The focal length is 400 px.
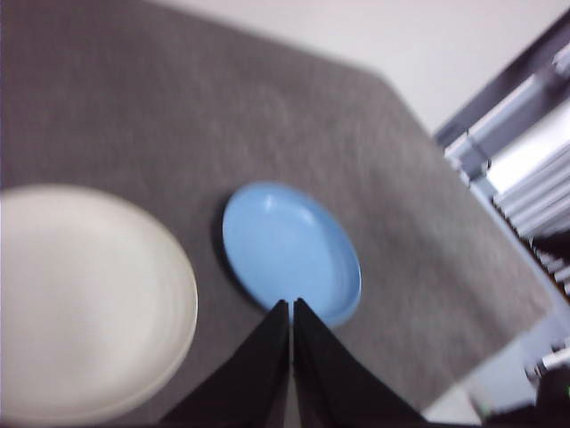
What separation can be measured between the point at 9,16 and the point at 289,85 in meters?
0.460

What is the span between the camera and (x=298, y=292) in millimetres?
467

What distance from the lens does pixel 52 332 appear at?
31.4 cm

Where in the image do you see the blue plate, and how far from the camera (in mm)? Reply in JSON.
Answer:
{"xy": [290, 250], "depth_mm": 503}

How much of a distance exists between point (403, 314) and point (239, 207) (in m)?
0.281

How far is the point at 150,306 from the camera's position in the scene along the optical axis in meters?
0.366

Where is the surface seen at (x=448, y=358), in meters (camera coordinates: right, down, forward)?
(0.221, 0.204, 0.573)

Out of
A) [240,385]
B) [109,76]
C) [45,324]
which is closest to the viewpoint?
[240,385]

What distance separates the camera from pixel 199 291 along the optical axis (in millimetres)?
407

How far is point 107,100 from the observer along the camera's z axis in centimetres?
49.4

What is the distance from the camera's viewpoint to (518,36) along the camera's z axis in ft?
4.033

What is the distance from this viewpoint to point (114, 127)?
0.474m

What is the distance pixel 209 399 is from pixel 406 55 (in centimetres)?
119.9

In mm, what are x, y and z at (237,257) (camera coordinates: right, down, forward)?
(-59, 47, 442)

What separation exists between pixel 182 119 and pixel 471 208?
2.332 feet

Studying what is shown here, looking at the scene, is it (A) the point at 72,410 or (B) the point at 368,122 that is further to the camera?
(B) the point at 368,122

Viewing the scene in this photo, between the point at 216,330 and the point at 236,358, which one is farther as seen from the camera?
the point at 216,330

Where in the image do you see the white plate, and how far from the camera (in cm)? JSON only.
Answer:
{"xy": [85, 325], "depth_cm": 33.0}

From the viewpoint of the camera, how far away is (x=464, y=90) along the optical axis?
1346 mm
